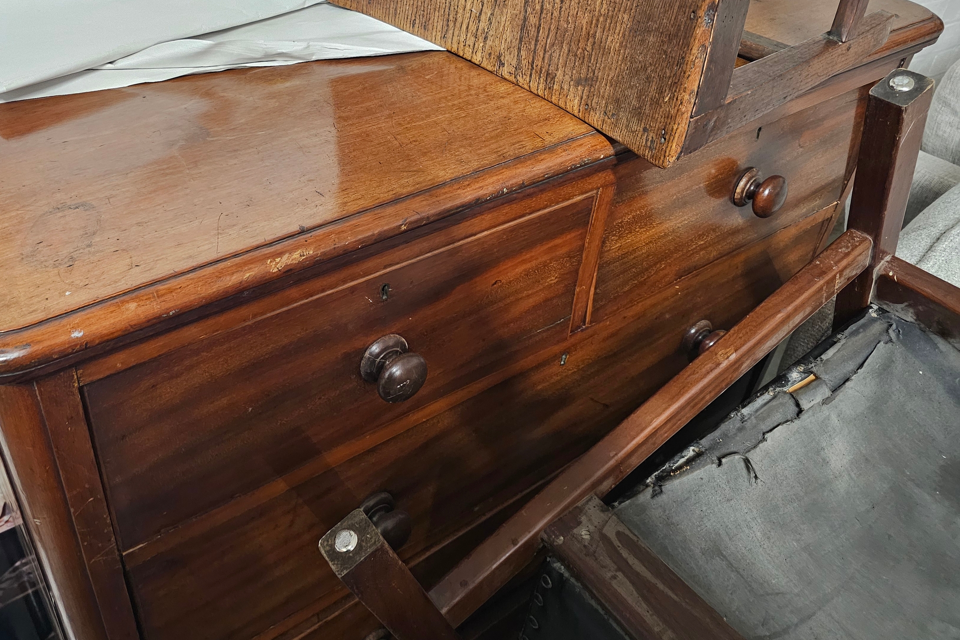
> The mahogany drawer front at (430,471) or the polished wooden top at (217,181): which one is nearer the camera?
The polished wooden top
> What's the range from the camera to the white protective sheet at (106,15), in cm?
106.3 centimetres
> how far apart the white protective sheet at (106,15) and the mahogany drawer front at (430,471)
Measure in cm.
58.6 centimetres
